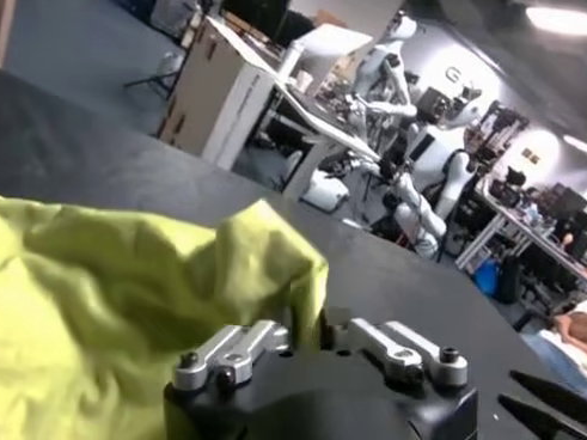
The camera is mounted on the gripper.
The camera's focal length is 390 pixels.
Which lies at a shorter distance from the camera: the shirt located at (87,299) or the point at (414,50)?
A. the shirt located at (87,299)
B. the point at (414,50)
A
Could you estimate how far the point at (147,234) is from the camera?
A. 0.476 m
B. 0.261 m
B
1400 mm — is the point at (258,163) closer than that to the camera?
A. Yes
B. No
B
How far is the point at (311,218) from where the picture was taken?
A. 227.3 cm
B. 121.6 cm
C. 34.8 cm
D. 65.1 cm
D
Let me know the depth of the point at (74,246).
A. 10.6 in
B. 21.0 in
A
